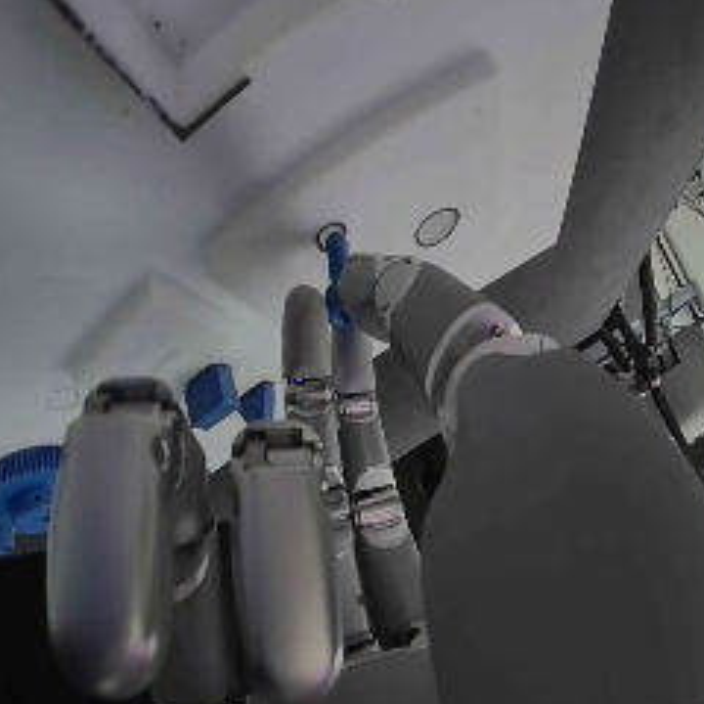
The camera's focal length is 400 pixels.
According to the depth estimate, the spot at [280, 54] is 7.7 cm from the camera.
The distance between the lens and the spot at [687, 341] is 123.8 cm.
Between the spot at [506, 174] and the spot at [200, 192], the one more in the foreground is the spot at [200, 192].
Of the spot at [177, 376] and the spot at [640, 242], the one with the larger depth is the spot at [640, 242].
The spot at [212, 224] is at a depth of 12.9 cm.
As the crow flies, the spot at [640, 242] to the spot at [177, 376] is 41.5 cm.
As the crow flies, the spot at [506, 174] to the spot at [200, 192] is 12.3 cm.
